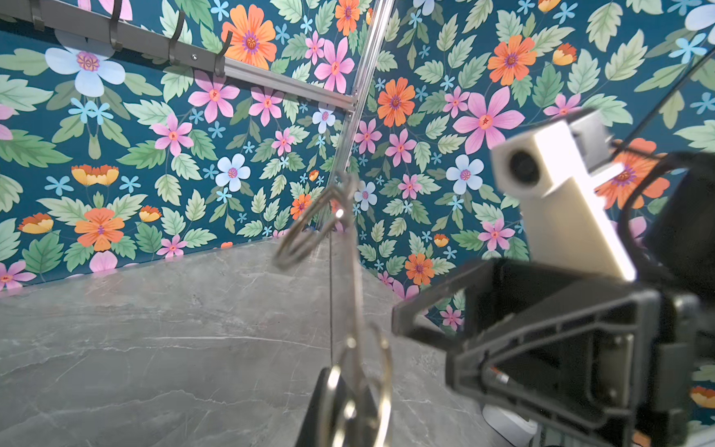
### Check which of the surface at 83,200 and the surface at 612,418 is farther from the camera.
The surface at 83,200.

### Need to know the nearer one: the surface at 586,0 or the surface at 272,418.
The surface at 272,418.

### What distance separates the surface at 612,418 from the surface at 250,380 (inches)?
Approximately 17.3 inches.

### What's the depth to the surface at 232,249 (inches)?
Approximately 27.1 inches.

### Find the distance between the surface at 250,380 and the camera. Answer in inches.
Approximately 16.7 inches.

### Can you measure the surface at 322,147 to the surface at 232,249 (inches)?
Approximately 14.9 inches.

